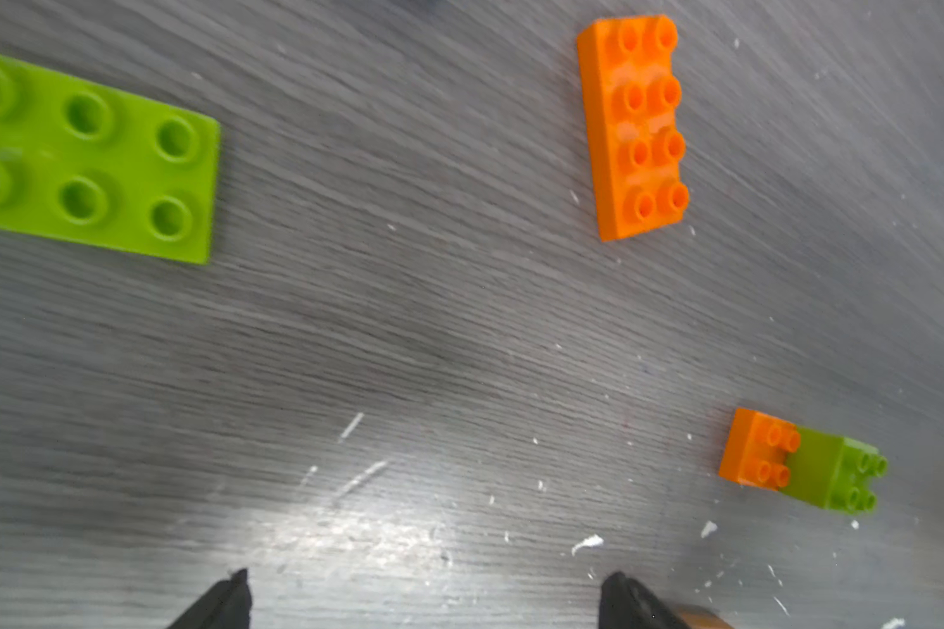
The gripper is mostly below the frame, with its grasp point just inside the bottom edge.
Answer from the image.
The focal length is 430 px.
the orange oblong brick near <636, 124> distance (gripper tips) ... 0.153 m.
the lime green plate near <16, 137> left or right of hand ... Left.
wrist cam up-down from the gripper axis to the lime green plate near <16, 137> ... 0.088 m up.
